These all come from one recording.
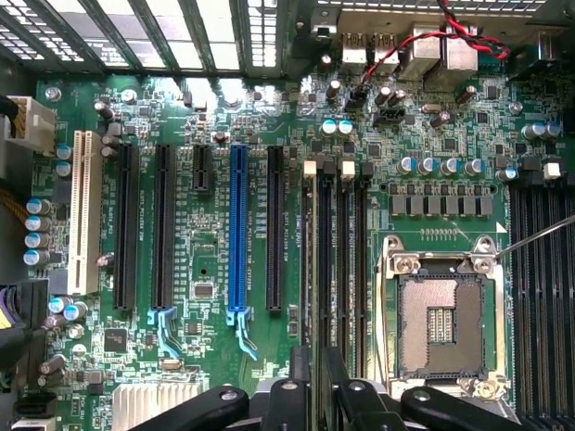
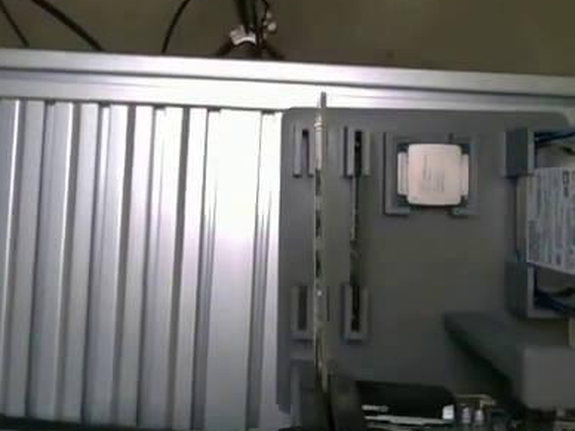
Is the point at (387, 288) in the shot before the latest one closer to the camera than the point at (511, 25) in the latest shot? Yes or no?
Yes.
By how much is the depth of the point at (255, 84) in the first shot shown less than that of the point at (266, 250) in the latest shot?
0.210 m.
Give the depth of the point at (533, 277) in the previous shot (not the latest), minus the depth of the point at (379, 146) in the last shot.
-0.196 m.
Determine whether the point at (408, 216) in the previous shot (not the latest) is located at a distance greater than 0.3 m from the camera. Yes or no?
No.
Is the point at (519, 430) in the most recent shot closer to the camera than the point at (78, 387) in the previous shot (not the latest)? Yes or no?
No.
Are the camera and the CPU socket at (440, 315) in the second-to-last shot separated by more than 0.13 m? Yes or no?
Yes.
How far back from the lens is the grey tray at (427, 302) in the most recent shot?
0.414 m.
